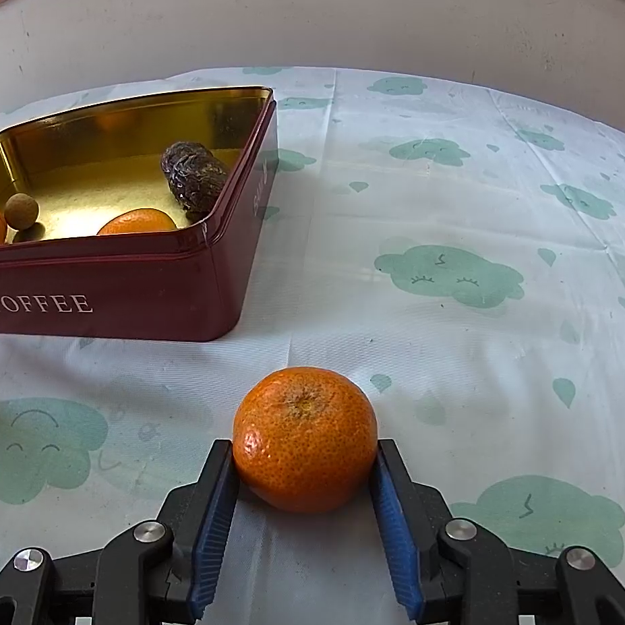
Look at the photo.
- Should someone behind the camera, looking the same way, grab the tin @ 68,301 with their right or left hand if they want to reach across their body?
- Right.
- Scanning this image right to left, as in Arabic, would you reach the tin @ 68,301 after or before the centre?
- After.
